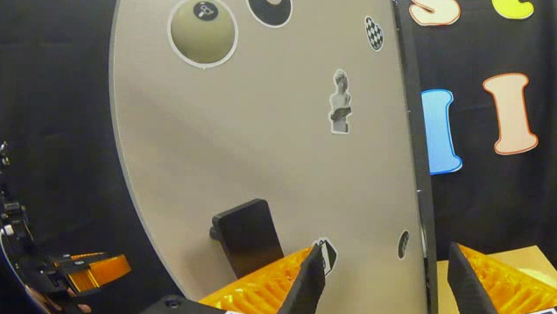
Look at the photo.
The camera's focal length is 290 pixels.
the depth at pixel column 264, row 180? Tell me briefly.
Depth: 18.7 centimetres.
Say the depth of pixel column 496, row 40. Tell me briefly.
Roughly 62.2 centimetres from the viewpoint.
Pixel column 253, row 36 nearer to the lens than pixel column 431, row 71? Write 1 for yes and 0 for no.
1
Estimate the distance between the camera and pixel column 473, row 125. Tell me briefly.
69.5 centimetres from the camera.
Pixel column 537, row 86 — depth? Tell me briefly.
57.8 centimetres, roughly.
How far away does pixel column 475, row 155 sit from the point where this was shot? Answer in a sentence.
The camera is 70.5 centimetres from pixel column 475, row 155.
